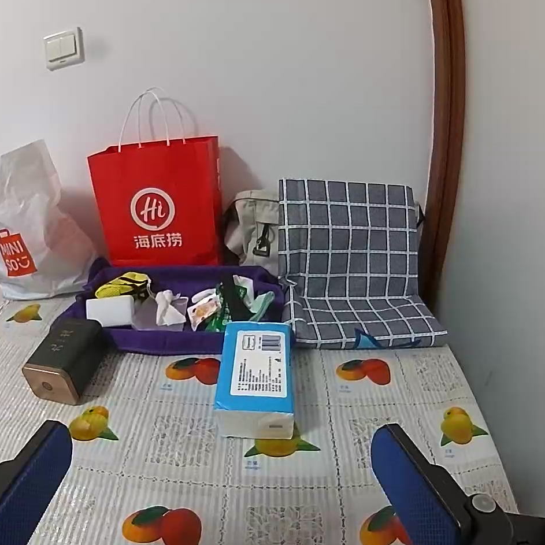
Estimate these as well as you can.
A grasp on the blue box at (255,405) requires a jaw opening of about 8.6cm.
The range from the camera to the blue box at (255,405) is 38.3cm.
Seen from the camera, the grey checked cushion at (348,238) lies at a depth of 58.5cm.
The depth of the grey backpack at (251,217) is 64.8cm.
